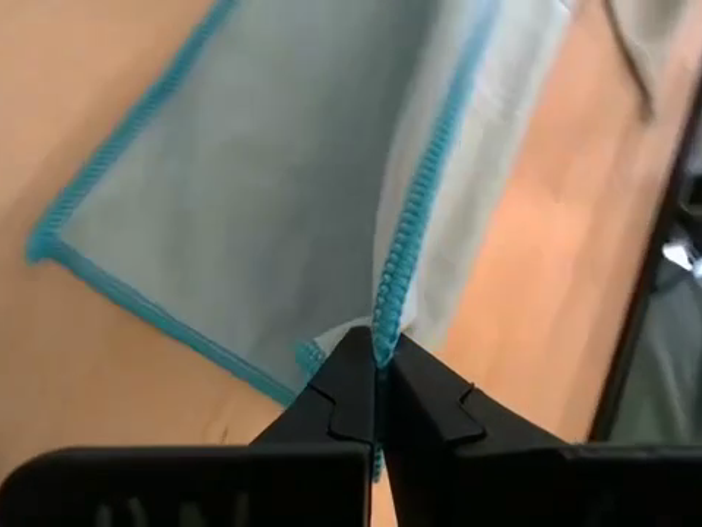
Prompt: Does the gap between the lens and the spot at x=68, y=144 exceed 0.08 m? (yes/no)
Response: yes

Prompt: The spot at x=249, y=240 and the spot at x=135, y=161: which is further from the camera?
Response: the spot at x=249, y=240

Prompt: Okay, the spot at x=16, y=141 versus the spot at x=588, y=59: which one's closer to the camera?
Response: the spot at x=16, y=141

Prompt: Which lies at the greater depth: the spot at x=94, y=284 or the spot at x=380, y=410?
Response: the spot at x=94, y=284

